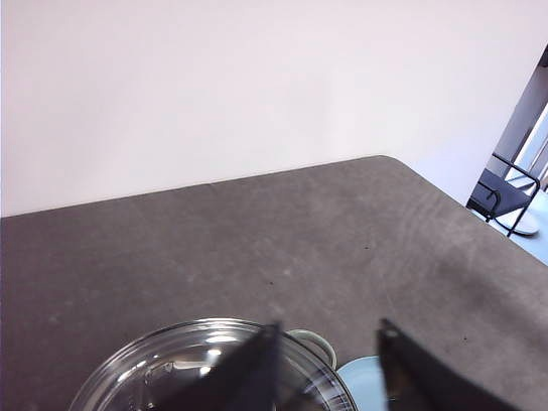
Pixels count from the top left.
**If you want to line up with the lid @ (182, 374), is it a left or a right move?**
left

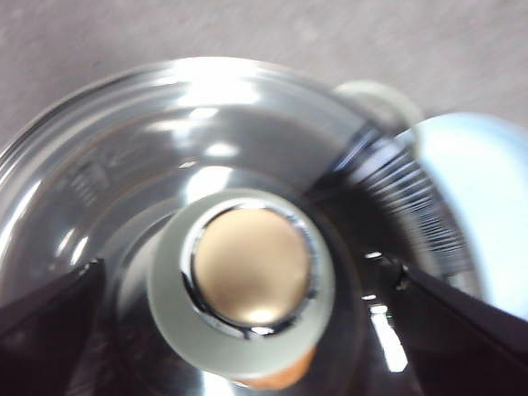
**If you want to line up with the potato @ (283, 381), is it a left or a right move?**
right

